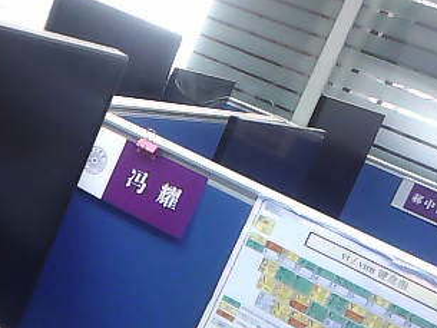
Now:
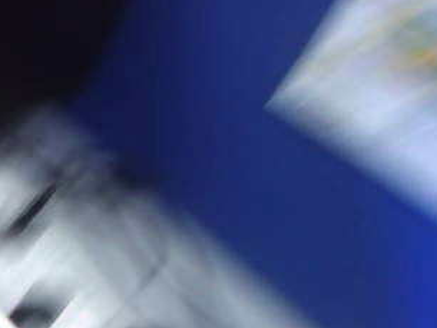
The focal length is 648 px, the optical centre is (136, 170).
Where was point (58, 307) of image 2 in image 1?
out of view
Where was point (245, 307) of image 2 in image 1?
out of view
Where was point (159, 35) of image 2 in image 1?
[86, 291]
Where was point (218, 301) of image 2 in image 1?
out of view
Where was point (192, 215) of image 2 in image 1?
out of view
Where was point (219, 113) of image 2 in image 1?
out of view
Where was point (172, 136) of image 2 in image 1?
out of view
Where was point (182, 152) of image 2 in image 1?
out of view
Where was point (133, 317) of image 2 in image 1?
out of view
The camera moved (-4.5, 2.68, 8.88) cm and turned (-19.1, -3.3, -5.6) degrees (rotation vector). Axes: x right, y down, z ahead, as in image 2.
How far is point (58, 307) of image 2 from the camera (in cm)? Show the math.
Same point in image 1: out of view, so can't triangulate
Depth: about 54.1 cm
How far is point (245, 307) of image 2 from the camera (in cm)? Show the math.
Same point in image 1: out of view, so can't triangulate
Depth: about 76.8 cm
